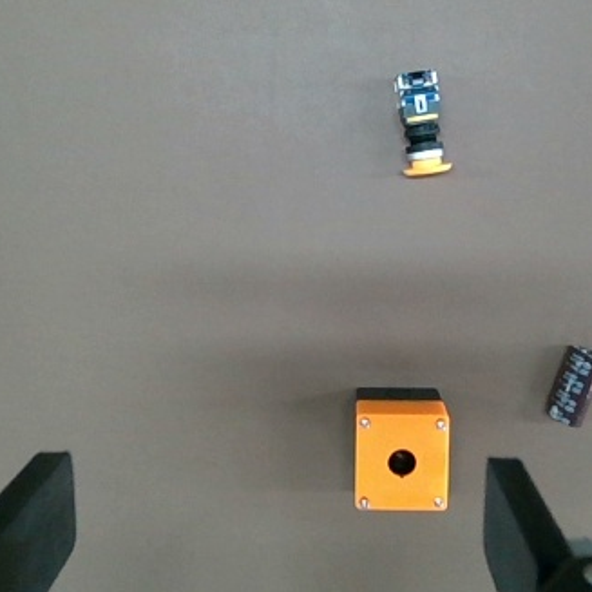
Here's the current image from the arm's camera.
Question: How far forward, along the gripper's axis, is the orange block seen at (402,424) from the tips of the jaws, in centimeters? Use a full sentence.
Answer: In the pointing direction, the distance still to close between the jaws and the orange block seen at (402,424) is 36.2 centimeters.

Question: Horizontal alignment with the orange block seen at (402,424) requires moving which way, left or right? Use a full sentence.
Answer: The side of the gripper that the orange block seen at (402,424) is on is the right.

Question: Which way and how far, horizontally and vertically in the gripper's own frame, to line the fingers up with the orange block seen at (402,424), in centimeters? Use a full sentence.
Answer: To center the orange block seen at (402,424) on the tool axis, the gripper moves 6.9 centimeters to the right and 14.1 centimeters down.

